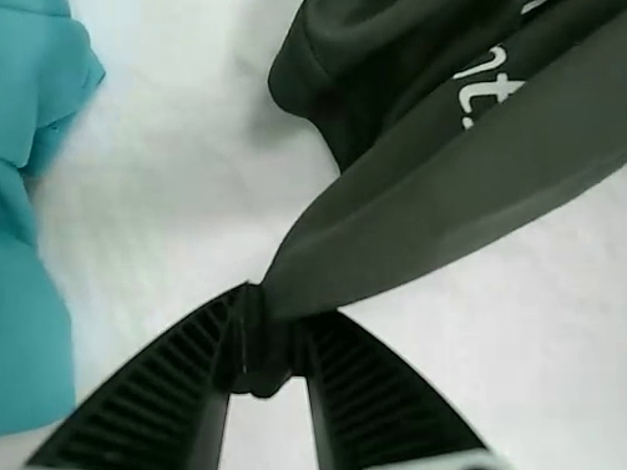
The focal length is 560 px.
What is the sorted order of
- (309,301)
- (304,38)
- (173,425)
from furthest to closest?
(304,38), (309,301), (173,425)

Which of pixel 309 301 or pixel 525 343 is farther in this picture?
pixel 525 343

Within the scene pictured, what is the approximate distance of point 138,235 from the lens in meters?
0.201

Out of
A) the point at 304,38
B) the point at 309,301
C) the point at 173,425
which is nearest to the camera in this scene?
the point at 173,425

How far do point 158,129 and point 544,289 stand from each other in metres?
0.144

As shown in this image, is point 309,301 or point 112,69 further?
point 112,69

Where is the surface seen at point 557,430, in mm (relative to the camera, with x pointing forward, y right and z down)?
(209, 88, 71)

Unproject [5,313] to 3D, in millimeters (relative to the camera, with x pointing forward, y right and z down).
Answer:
(177, -97, 25)

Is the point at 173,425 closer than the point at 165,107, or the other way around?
the point at 173,425

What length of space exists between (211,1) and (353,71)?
0.056 meters

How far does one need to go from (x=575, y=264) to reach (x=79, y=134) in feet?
0.580

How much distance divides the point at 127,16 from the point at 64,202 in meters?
0.069

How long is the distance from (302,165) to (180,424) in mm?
117

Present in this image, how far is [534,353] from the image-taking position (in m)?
0.203

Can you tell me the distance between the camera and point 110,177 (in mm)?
197

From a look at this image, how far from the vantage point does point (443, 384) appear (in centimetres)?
20.7

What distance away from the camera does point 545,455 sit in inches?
8.31

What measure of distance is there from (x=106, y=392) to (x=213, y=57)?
0.125 m

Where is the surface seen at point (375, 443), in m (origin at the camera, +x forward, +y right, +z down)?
(0.087, 0.009, 0.032)

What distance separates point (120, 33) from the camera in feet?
0.610

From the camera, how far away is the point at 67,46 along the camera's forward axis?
154 millimetres

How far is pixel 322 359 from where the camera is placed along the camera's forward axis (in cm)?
10.9

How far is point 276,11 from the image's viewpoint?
7.15 inches
